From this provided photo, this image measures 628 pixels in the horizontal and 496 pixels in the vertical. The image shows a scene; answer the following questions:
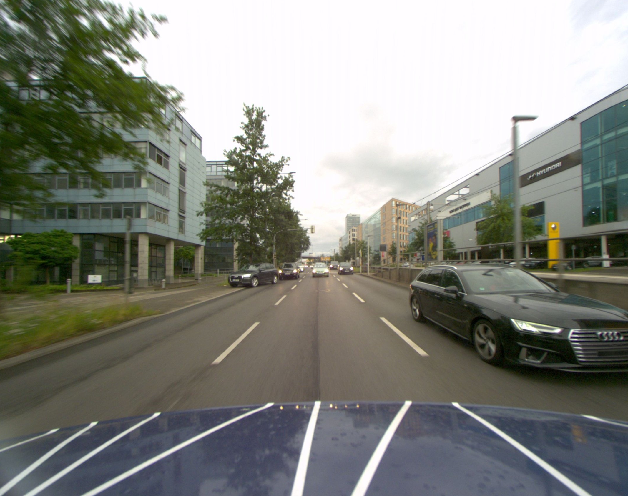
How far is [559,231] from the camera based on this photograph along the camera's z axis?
36367 mm

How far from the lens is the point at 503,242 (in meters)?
37.2

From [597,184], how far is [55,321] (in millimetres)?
51875

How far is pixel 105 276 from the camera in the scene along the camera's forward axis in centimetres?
3185

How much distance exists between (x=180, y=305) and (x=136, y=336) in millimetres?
4553

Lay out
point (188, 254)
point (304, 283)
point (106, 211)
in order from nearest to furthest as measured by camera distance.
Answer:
point (304, 283), point (106, 211), point (188, 254)

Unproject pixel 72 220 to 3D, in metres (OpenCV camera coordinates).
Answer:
(-26.46, -2.90, 30.17)

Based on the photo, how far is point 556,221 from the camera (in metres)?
39.9

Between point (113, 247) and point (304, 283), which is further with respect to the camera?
point (113, 247)

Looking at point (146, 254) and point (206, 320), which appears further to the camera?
point (146, 254)

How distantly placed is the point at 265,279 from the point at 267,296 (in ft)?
19.4

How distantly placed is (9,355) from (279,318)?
5547 mm

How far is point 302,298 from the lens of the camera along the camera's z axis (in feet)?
41.6

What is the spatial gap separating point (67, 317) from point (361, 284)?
15.2m

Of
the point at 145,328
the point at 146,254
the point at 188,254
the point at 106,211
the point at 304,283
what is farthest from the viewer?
the point at 188,254

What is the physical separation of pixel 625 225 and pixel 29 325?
5040cm

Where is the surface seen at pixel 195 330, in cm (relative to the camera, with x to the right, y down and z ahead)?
(-306, 215, 687)

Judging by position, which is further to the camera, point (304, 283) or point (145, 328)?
point (304, 283)

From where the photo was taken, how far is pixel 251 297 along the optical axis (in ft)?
43.8

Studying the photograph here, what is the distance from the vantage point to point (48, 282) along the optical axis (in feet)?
88.8

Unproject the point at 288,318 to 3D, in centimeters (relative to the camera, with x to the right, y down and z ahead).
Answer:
(-78, 220, 815)

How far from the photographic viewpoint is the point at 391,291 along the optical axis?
545 inches

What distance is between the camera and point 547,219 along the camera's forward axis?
41.4 m
